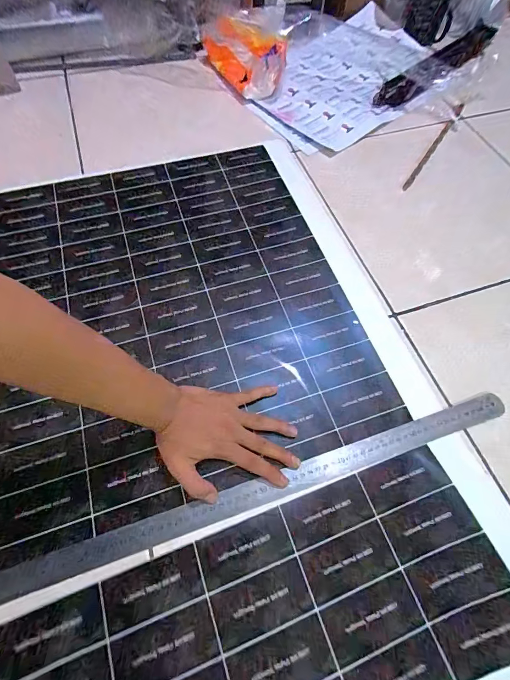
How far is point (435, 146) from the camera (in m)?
0.682
